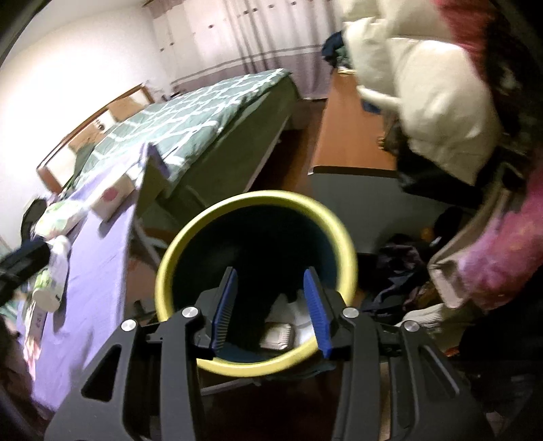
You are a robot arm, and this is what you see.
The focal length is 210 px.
Query: Distance between pixel (336, 99) and pixel (434, 269) please
Use millimeters.
Result: 895 mm
Query: How far does pixel (336, 99) lie from the point of view of this shot in millimeters?
Result: 821 mm
Query: what is distance of pixel (249, 74) to the camera
Use millimeters.
Result: 1764 mm
